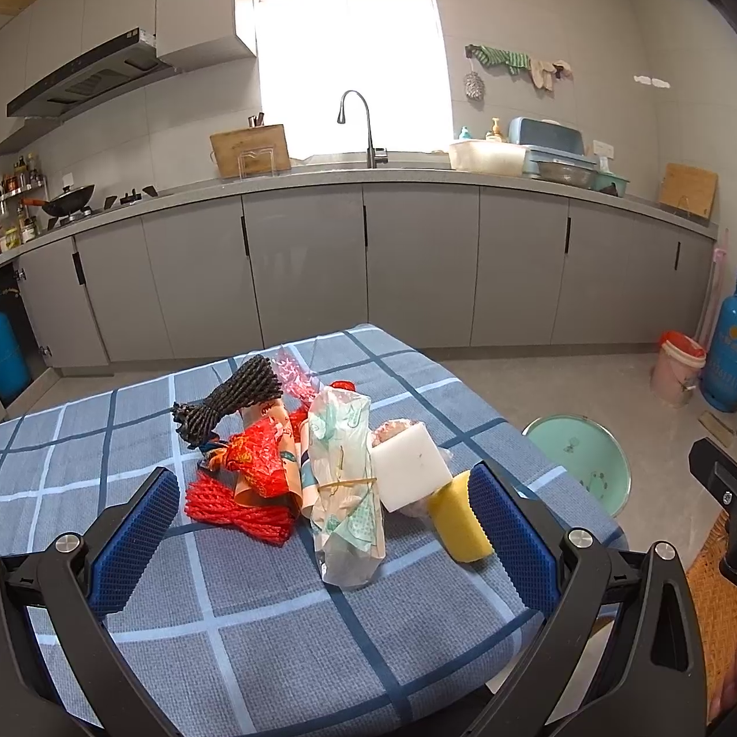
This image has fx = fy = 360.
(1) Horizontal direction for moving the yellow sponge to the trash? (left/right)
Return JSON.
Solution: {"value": "left"}
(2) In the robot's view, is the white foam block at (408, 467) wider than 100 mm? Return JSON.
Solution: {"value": false}
